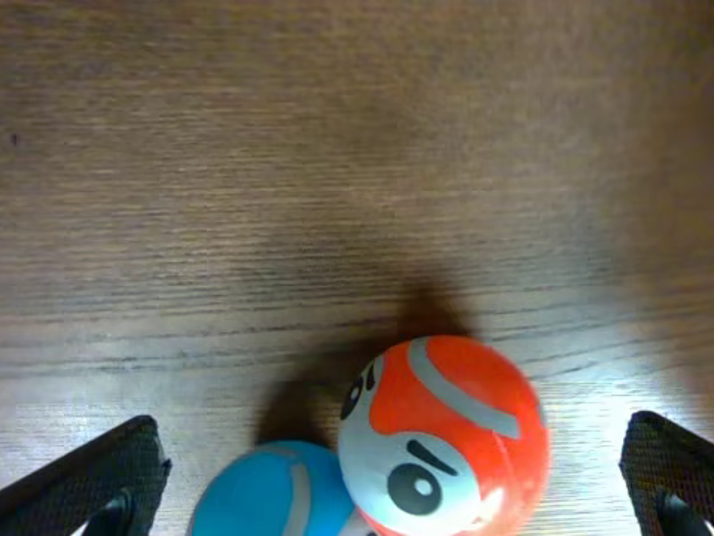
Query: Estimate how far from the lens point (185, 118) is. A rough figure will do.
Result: 6 inches
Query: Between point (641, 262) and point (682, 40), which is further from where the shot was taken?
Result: point (641, 262)
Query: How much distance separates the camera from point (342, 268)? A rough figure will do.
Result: 6 inches
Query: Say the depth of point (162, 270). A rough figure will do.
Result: 6 inches
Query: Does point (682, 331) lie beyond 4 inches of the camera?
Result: yes
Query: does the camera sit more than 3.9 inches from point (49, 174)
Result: yes
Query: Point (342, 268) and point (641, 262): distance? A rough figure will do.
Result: 4 inches
